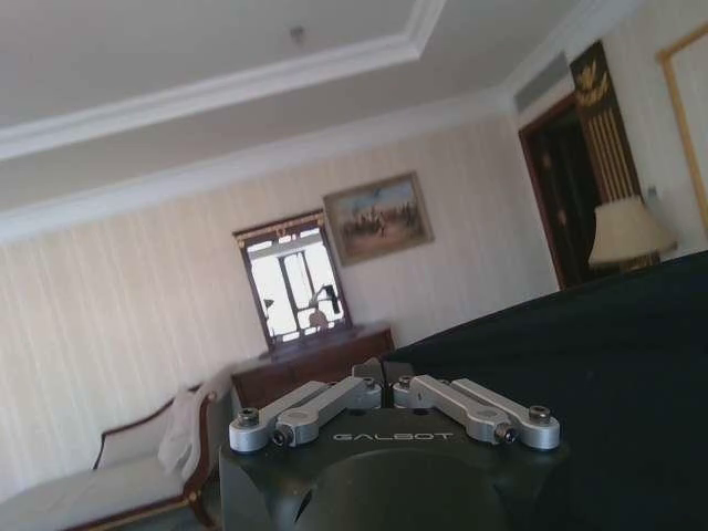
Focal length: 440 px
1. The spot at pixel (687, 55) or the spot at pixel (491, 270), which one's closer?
the spot at pixel (687, 55)
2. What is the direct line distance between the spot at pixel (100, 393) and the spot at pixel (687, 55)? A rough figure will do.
around 4.4 metres
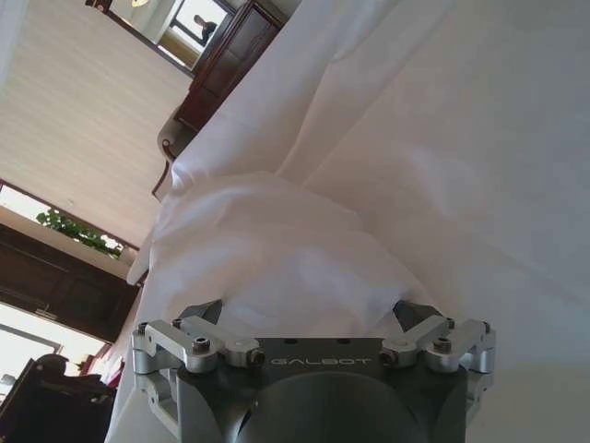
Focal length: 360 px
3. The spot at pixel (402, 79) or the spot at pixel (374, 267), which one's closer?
the spot at pixel (374, 267)
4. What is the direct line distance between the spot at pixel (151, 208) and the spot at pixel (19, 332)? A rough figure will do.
around 2.4 metres
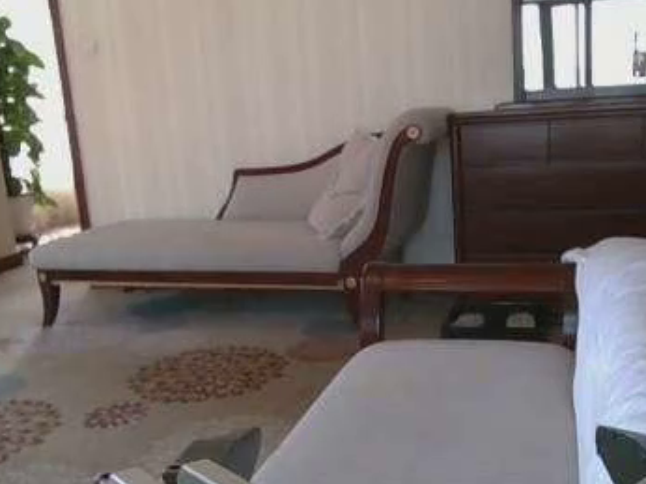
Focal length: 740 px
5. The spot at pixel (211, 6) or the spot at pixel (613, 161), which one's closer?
the spot at pixel (613, 161)
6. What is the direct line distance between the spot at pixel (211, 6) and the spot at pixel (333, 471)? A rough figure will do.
around 3.2 metres
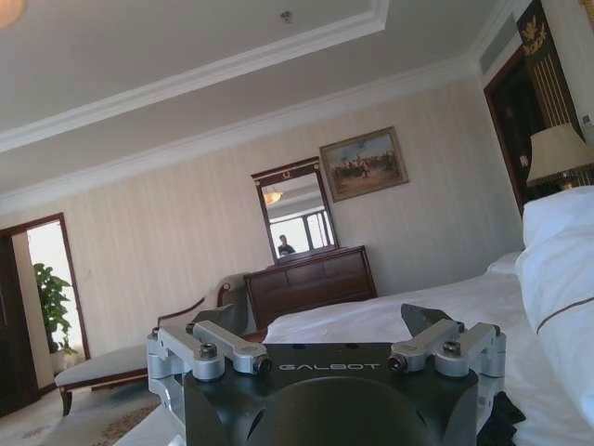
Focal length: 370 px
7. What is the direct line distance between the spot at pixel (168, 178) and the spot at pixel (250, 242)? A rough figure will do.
around 1.2 metres
